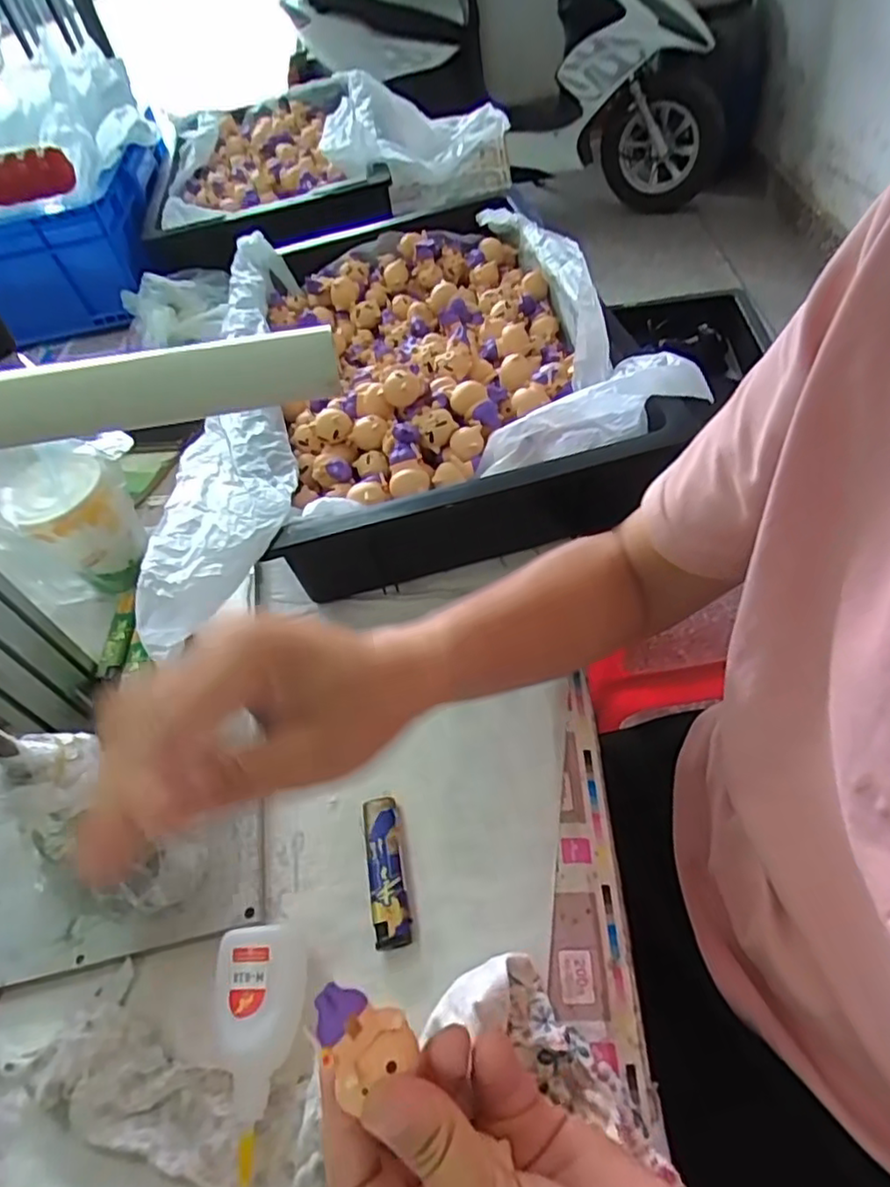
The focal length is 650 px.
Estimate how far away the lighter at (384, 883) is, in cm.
36.7
